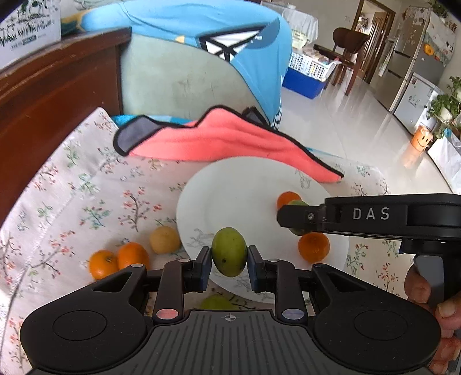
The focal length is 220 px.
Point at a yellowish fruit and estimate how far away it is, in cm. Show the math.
Location: (164, 240)
Endpoints: (161, 226), (168, 253)
Size in the image = √((168 - 161)² + (253 - 226)²) = 28 px
Actual size ≈ 2.7 cm
Distance = focal length × actual size / size in the image = 220 × 2.7 / 28 = 21.2 cm
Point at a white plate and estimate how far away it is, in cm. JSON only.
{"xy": [236, 193], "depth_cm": 26.5}
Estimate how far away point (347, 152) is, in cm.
109.9
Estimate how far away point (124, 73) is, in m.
0.337
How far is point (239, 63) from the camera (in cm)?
30.3
